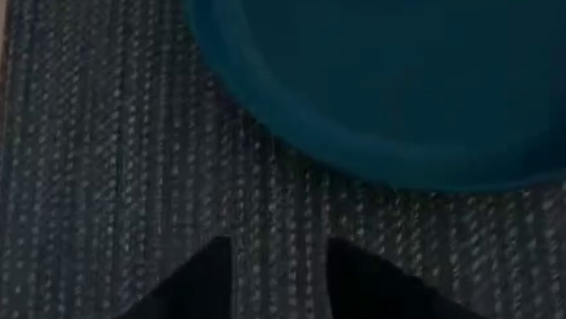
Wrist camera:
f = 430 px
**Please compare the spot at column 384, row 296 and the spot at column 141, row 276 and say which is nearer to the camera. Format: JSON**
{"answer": "spot at column 384, row 296"}

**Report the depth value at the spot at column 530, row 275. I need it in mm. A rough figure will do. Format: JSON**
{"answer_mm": 170}

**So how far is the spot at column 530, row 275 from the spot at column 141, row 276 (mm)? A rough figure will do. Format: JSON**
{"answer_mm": 153}

